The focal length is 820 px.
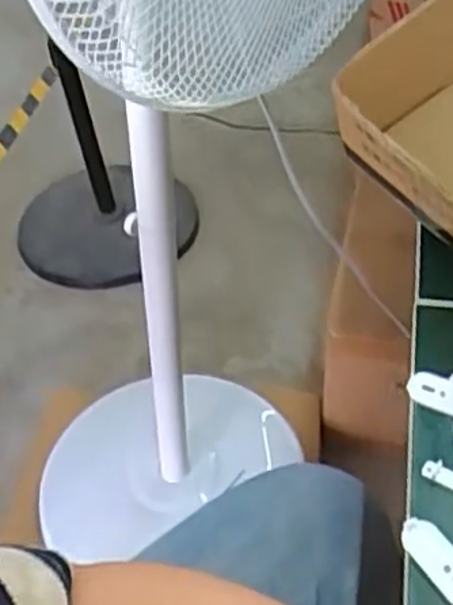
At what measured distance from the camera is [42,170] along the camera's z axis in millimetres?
1791

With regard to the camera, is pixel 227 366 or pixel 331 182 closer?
pixel 227 366

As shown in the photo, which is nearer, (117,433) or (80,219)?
(117,433)

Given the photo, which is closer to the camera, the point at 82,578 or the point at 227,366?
the point at 82,578

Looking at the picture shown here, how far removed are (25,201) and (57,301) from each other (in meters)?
0.264

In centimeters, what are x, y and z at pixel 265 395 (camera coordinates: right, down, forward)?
(6.5, 15.3, 138.9)

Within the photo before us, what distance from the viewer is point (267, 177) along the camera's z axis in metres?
1.675

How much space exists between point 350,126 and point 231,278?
3.696 ft

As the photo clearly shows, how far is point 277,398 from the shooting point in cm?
138.5

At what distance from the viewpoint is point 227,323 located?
1611 mm

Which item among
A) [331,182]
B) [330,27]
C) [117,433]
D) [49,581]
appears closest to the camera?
[49,581]

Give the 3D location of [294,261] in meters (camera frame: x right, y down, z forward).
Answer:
(0.138, -0.084, 1.652)

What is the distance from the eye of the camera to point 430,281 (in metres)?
0.553

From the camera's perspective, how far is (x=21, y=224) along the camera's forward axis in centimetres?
169.9

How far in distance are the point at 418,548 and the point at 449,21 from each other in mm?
379

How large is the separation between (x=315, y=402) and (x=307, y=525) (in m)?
0.767

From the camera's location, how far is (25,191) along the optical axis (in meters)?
1.780

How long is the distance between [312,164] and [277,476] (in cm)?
112.2

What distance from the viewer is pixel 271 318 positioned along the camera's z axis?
5.215ft

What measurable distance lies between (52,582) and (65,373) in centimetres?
123.1

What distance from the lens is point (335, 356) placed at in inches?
48.46

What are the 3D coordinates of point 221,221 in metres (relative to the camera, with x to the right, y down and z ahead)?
(-0.010, -0.178, 1.808)

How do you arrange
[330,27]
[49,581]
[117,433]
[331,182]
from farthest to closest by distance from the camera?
[331,182] → [117,433] → [330,27] → [49,581]
